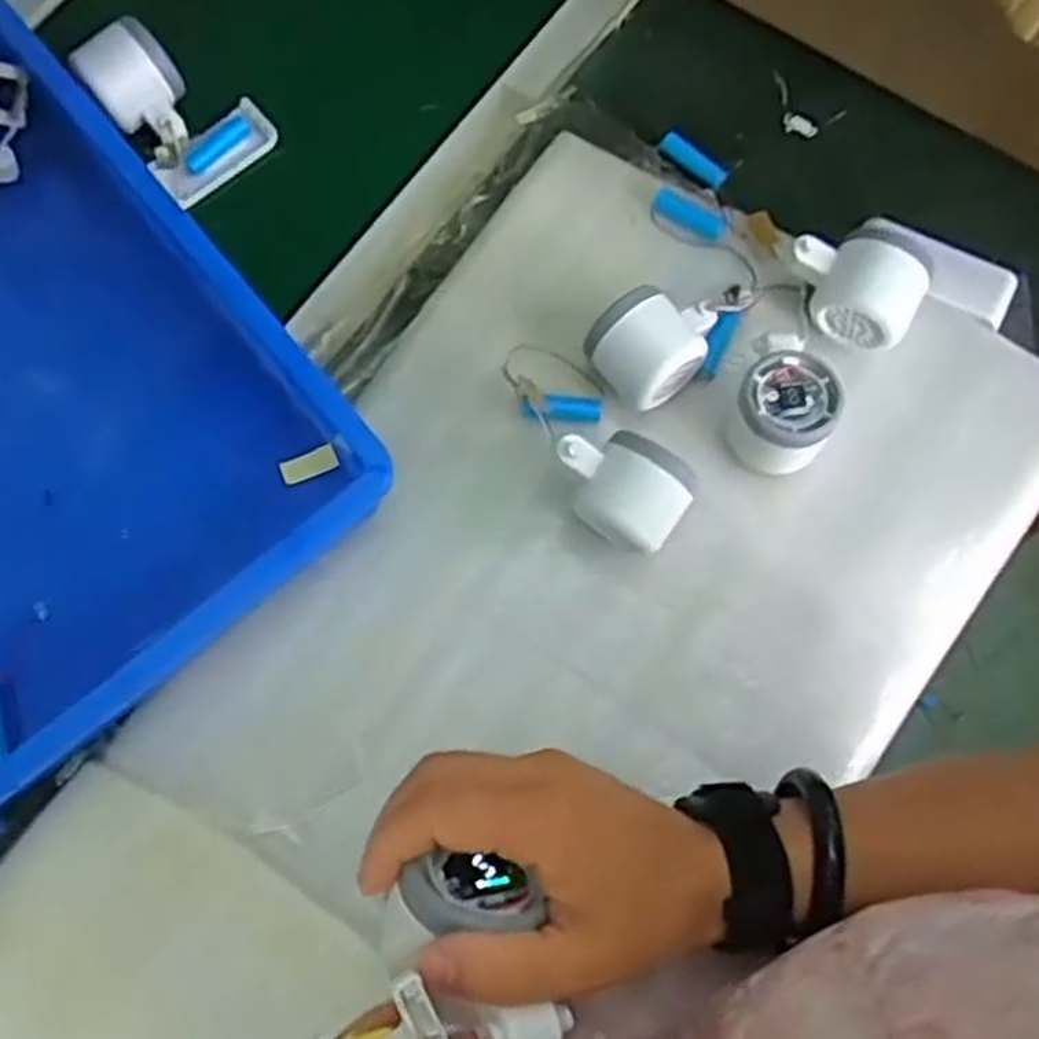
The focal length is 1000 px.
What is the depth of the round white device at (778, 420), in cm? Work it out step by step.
Edges: (785, 350), (785, 475)
True size ≈ 7.3 cm
Apparent size = 475 − 350 = 125 px
Distance = focal length × true size / apparent size = 1000 × 7.3 / 125 = 58.4 cm
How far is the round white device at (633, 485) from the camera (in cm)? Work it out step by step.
Edges: (573, 497), (693, 497)
True size ≈ 6.9 cm
Apparent size = 693 − 573 = 120 px
Distance = focal length × true size / apparent size = 1000 × 6.9 / 120 = 57.5 cm
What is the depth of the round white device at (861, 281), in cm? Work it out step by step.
Edges: (795, 262), (931, 262)
True size ≈ 8.3 cm
Apparent size = 931 − 795 = 136 px
Distance = focal length × true size / apparent size = 1000 × 8.3 / 136 = 61.0 cm
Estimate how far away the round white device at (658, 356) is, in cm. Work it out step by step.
Edges: (623, 403), (716, 310)
True size ≈ 8.0 cm
Apparent size = √((716 − 623)² + (403 − 310)²) = 132 px
Distance = focal length × true size / apparent size = 1000 × 8.0 / 132 = 60.6 cm
